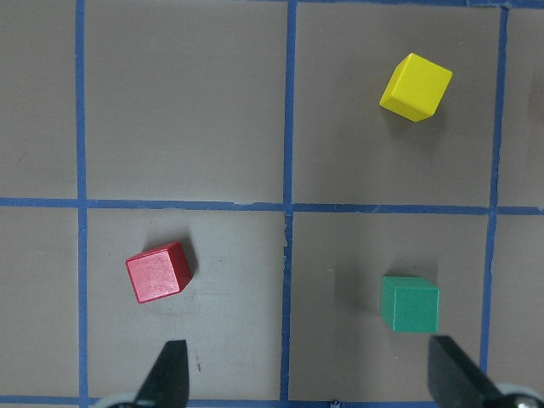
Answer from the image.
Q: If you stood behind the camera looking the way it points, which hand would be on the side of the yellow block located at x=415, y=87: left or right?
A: right
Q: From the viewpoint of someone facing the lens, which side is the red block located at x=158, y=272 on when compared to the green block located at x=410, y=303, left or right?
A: right
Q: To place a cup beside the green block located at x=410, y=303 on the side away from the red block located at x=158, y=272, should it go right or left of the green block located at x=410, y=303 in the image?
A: right
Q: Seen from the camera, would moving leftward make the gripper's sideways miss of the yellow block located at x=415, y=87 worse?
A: yes
